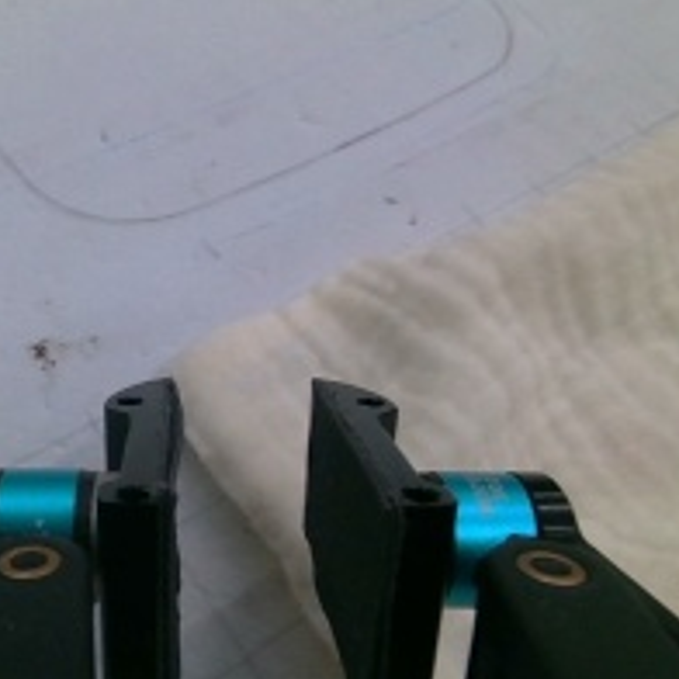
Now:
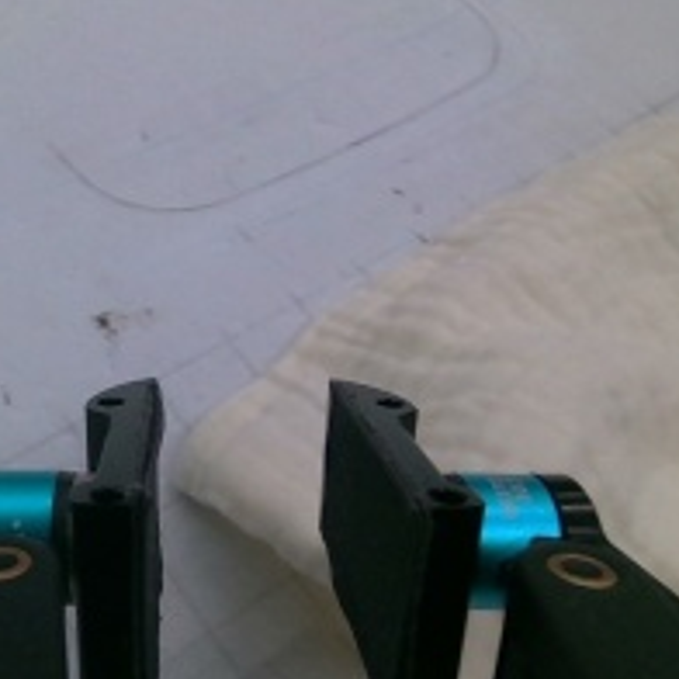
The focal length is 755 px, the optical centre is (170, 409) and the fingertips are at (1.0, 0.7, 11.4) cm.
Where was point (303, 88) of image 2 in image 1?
[288, 82]
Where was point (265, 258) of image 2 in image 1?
[233, 276]
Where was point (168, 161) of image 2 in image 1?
[129, 165]
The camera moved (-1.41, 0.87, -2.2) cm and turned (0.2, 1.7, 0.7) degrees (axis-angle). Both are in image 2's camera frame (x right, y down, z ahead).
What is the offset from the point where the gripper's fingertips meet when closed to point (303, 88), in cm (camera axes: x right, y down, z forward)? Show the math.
In image 1: (288, 82)
Lens distortion: small
Corrected for the turn = (288, 82) rotated by (-0.2, -1.7, -0.7) degrees = (261, 85)
Shift in x = 261 - 303 = -42 px
Pixels from centre = 261 - 170 = 91 px
Depth = (focal length * move right - pixels from centre * move ahead) / shift = (755 * (-1.41) - 91 * (-2.2)) / (-42) = (-1064.55 - (-200.2)) / (-42) = -864.35 / (-42) = 20.6 cm
Right of the camera = (x - centre x) * depth / focal length = (303 - 170) * 20.6 / 755 = 3.6 cm
Down from the camera = (y - centre y) * depth / focal length = (88 - 409) * 20.6 / 755 = -8.8 cm
Offset = (right, down, depth) - fingertips = (3.6, -8.8, 20.6) - (1.0, 0.7, 11.4) = (2.6, -9.5, 9.2) cm
Is that point where the fingertips would close? no
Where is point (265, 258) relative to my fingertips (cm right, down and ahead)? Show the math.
In image 1: (233, 276)
Lens distortion: small
Corrected for the turn = (233, 276) rotated by (-0.2, -1.7, -0.7) degrees = (209, 278)
Shift in x = 209 - 265 = -56 px
Pixels from centre = 209 - 170 = 39 px
Depth = (focal length * move right - pixels from centre * move ahead) / shift = (755 * (-1.41) - 39 * (-2.2)) / (-56) = (-1064.55 - (-85.8)) / (-56) = -978.75 / (-56) = 17.5 cm
Right of the camera = (x - centre x) * depth / focal length = (265 - 170) * 17.5 / 755 = 2.2 cm
Down from the camera = (y - centre y) * depth / focal length = (258 - 409) * 17.5 / 755 = -3.5 cm
Offset = (right, down, depth) - fingertips = (2.2, -3.5, 17.5) - (1.0, 0.7, 11.4) = (1.2, -4.2, 6.1) cm
Is that point where the fingertips would close? no
